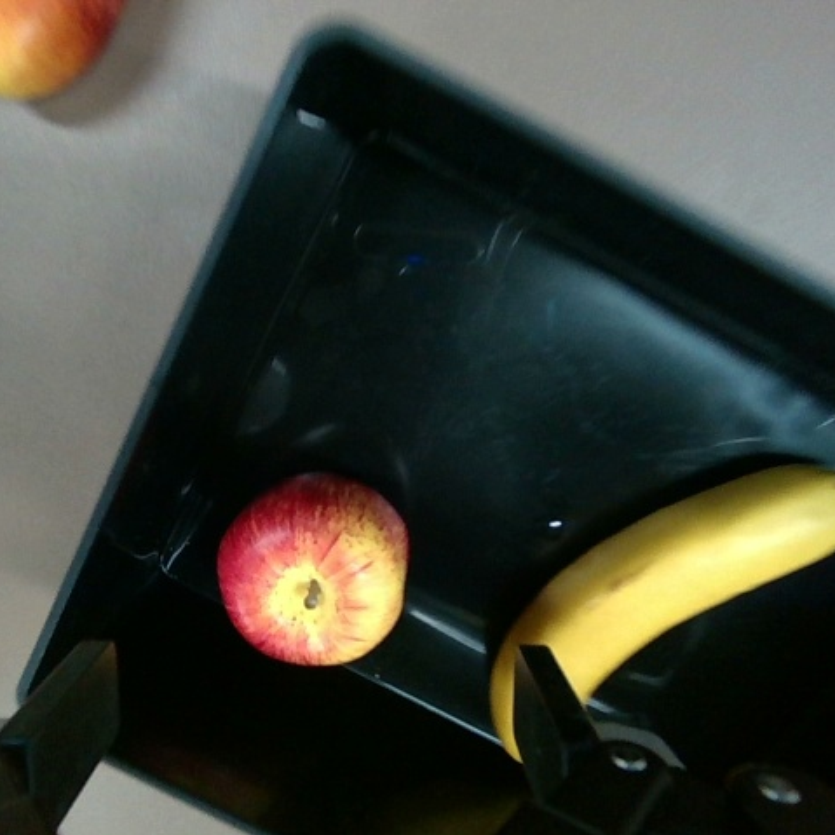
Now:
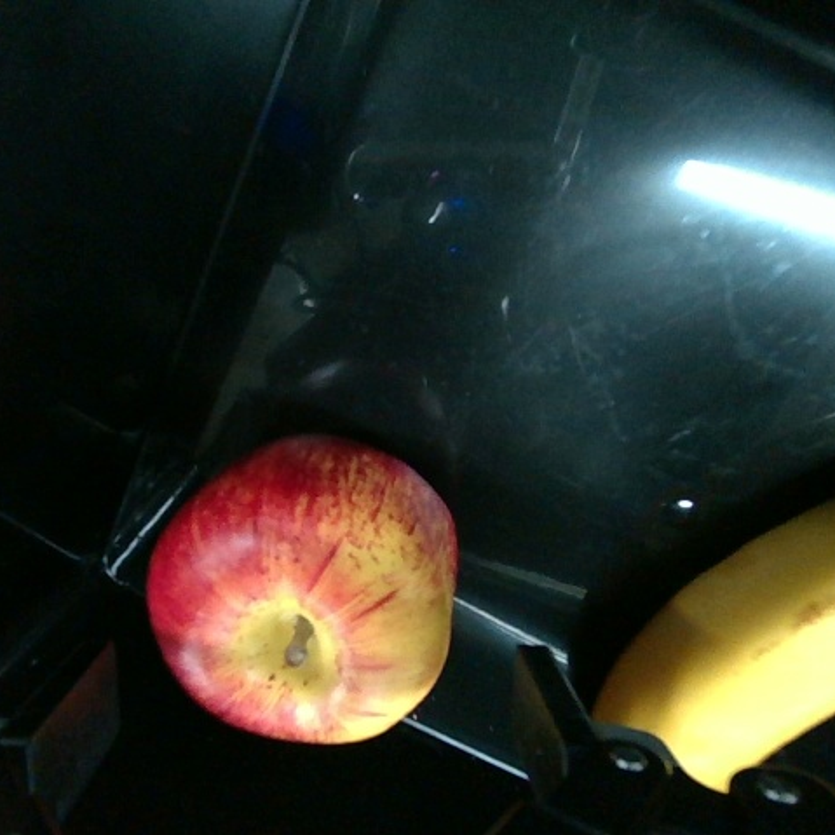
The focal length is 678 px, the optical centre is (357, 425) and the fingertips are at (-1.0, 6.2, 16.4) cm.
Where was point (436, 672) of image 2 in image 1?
[394, 615]
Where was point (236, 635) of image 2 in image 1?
[274, 590]
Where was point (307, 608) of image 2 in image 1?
[319, 572]
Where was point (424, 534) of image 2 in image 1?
[388, 531]
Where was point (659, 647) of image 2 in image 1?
[533, 615]
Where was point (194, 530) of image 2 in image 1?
[253, 525]
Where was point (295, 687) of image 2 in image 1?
[308, 624]
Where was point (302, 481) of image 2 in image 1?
[318, 498]
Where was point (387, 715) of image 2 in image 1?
[365, 641]
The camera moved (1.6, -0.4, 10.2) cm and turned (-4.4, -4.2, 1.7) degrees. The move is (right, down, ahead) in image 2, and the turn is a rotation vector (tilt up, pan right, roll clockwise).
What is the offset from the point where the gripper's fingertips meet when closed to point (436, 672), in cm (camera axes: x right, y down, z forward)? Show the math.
Match in image 1: (394, 615)
Lens distortion: small
Without the rotation = (394, 615) rotated by (4.4, 4.2, -1.7) degrees = (448, 559)
Disparity in y = 559 - 672 = -113 px
Pixels from centre = 559 - 425 = 134 px
Depth = (focal length · move down - pixels from centre · move ahead) / disparity = (678 · (-0.4) - 134 · 10.2) / (-113) = (-271.2 - 1366.8) / (-113) = -1638 / (-113) = 14.5 cm
Right of the camera = (x - centre x) · depth / focal length = (436 - 357) · 14.5 / 678 = 1.7 cm
Down from the camera = (y - centre y) · depth / focal length = (672 - 425) · 14.5 / 678 = 5.3 cm
From the fingertips = (right, down, depth) - fingertips = (1.7, 5.3, 14.5) - (-1.0, 6.2, 16.4) = (2.7, -0.9, -1.9) cm
Would the fingertips close on that exact spot? maybe
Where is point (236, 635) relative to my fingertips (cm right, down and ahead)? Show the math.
Match in image 1: (274, 590)
Lens distortion: small
Without the rotation = (274, 590) rotated by (4.4, 4.2, -1.7) degrees = (329, 537)
Disparity in y = 537 - 635 = -98 px
Pixels from centre = 537 - 425 = 112 px
Depth = (focal length · move down - pixels from centre · move ahead) / disparity = (678 · (-0.4) - 112 · 10.2) / (-98) = (-271.2 - 1142.4) / (-98) = -1413.6 / (-98) = 14.4 cm
Right of the camera = (x - centre x) · depth / focal length = (236 - 357) · 14.4 / 678 = -2.6 cm
Down from the camera = (y - centre y) · depth / focal length = (635 - 425) · 14.4 / 678 = 4.5 cm
From the fingertips = (right, down, depth) - fingertips = (-2.6, 4.5, 14.4) - (-1.0, 6.2, 16.4) = (-1.6, -1.7, -2.0) cm
Would the fingertips close on that exact spot? no
